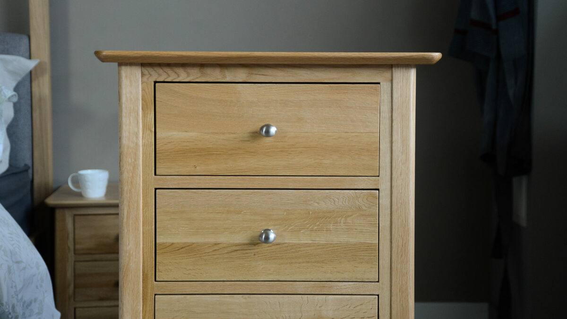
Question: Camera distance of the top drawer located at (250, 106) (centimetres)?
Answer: Somewhere near 121.5 cm.

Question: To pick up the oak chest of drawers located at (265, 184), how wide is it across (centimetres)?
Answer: It's about 52.2 cm across.

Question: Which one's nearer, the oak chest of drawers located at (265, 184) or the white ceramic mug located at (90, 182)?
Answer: The oak chest of drawers is closer.

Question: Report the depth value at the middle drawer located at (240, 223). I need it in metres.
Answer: Estimated at 1.230 m.

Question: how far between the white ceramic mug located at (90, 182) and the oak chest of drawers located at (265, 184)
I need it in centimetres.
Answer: It comes to 85.2 cm.

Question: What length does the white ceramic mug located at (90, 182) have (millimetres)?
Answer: About 115 mm, I think.

